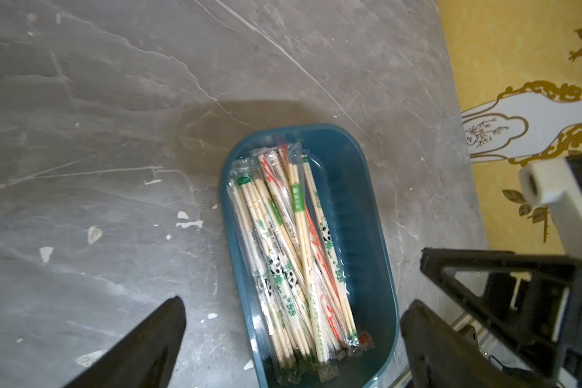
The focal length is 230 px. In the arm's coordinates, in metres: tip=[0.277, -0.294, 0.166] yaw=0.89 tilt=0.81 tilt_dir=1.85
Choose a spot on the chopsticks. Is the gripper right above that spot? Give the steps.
Chopsticks: pixel (293, 260)
Going straight down, the gripper lands at: (208, 261)
Error right in the image ≈ 0.081 m
Error up in the image ≈ -0.001 m
Image right, in the arm's axes = (cos(yaw), sin(yaw)) = (cos(0.89), sin(0.89)) = (0.629, 0.777)
Image up, in the arm's axes = (-sin(yaw), cos(yaw)) = (-0.777, 0.629)
Move = error right × image right + error up × image up = 0.081 × (0.629, 0.777) + (-0.001) × (-0.777, 0.629) = (0.052, 0.062) m
New position = tip + move = (0.277, -0.294) + (0.052, 0.062) = (0.329, -0.232) m
Length of the move = √(0.052² + 0.062²) = 0.081 m
Lined up (within 0.02 m)? 0.081 ≥ 0.02, so no
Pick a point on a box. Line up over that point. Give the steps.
Box: pixel (361, 201)
Going straight down, the gripper lands at: (208, 261)
Error right in the image ≈ 0.156 m
Error up in the image ≈ 0.057 m
Image right, in the arm's axes = (cos(yaw), sin(yaw)) = (cos(0.89), sin(0.89)) = (0.629, 0.777)
Image up, in the arm's axes = (-sin(yaw), cos(yaw)) = (-0.777, 0.629)
Move = error right × image right + error up × image up = 0.156 × (0.629, 0.777) + 0.057 × (-0.777, 0.629) = (0.054, 0.157) m
New position = tip + move = (0.277, -0.294) + (0.054, 0.157) = (0.331, -0.137) m
Length of the move = √(0.054² + 0.157²) = 0.166 m
Already lined up (within 0.02 m)? 0.166 ≥ 0.02, so no
